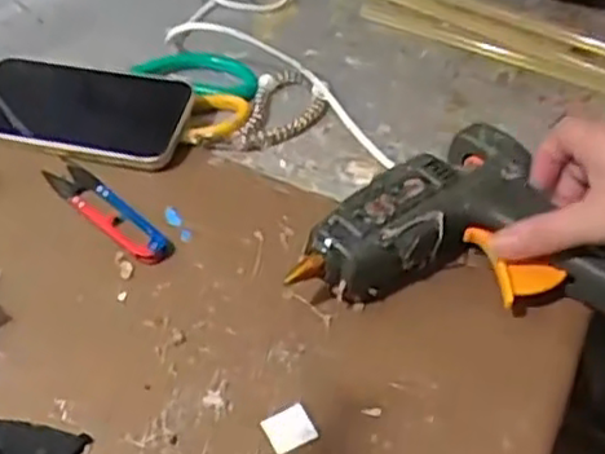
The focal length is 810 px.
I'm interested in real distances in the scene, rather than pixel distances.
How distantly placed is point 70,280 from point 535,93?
0.362 m

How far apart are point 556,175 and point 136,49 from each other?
344 mm

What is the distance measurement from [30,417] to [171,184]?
182 mm

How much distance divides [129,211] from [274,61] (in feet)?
0.585

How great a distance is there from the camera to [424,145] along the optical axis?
0.579m

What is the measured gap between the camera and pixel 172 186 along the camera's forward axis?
527 millimetres

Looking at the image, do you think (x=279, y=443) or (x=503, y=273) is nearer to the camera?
(x=279, y=443)

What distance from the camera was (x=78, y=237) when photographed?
0.497 metres

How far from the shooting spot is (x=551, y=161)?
488 mm

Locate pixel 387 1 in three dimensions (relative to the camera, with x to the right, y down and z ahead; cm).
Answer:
(7.2, -19.1, 69.6)

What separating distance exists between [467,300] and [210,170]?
7.60 inches

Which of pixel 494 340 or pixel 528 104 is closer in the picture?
pixel 494 340

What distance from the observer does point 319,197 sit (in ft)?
1.723

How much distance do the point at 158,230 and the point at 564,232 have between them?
0.766 ft

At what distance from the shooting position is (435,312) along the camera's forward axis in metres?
0.458

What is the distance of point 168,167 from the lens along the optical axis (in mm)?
546

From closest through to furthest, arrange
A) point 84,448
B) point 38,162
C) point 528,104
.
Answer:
point 84,448 → point 38,162 → point 528,104

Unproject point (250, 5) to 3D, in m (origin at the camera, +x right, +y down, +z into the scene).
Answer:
(-0.044, -0.186, 0.684)

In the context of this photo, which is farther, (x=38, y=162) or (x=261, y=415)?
(x=38, y=162)

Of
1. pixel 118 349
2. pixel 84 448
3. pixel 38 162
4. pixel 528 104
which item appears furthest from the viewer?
pixel 528 104

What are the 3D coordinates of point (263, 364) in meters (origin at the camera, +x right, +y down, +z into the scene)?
(-0.021, 0.073, 0.434)

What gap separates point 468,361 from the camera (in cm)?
43.7

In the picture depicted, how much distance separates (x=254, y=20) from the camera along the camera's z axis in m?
0.683
